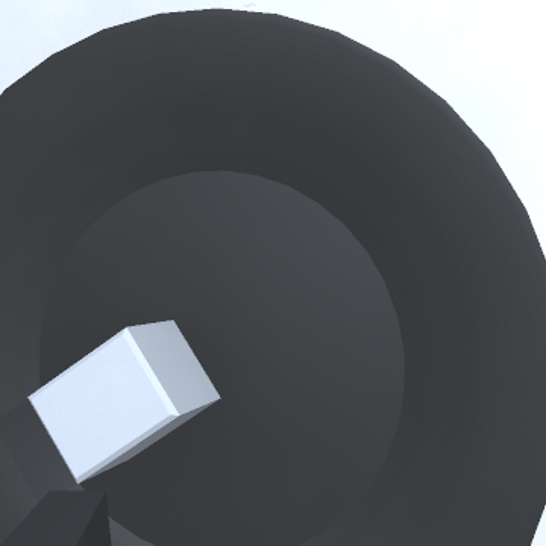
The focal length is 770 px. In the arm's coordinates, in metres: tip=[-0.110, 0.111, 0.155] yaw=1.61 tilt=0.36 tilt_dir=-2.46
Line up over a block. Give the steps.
Block: pixel (123, 398)
Going straight down, the gripper lands at: (439, 408)
Error right in the image ≈ -0.082 m
Error up in the image ≈ 0.003 m
Image right, in the arm's axes = (cos(yaw), sin(yaw)) = (cos(1.61), sin(1.61)) = (-0.039, 0.999)
Image up, in the arm's axes = (-sin(yaw), cos(yaw)) = (-0.999, -0.039)
Move = error right × image right + error up × image up = -0.082 × (-0.039, 0.999) + 0.003 × (-0.999, -0.039) = (0.000, -0.082) m
Goal = tip + move = (-0.110, 0.111) + (0.000, -0.082) = (-0.110, 0.029) m
Distance to move = √(0.000² + (-0.082)²) = 0.082 m
Already lined up (within 0.02 m)? 0.082 ≥ 0.02, so no
